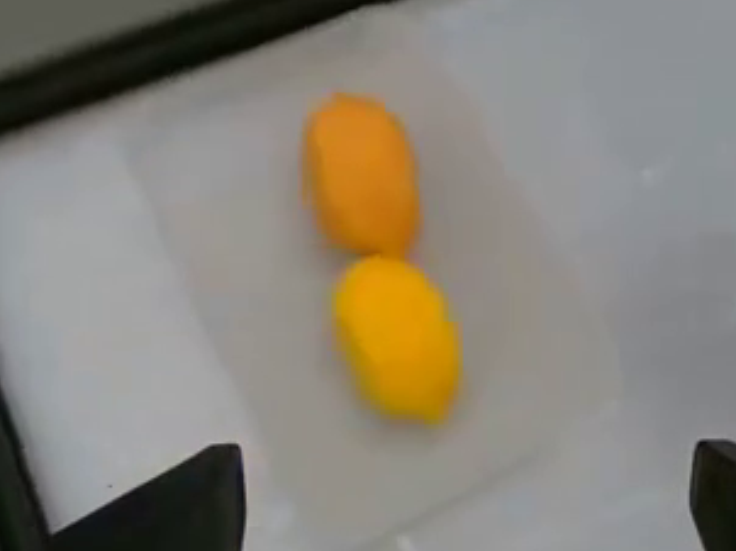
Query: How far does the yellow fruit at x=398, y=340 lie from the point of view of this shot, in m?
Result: 0.301 metres
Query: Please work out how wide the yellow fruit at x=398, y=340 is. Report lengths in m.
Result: 0.043 metres
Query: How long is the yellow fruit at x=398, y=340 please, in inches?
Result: 2.8 inches
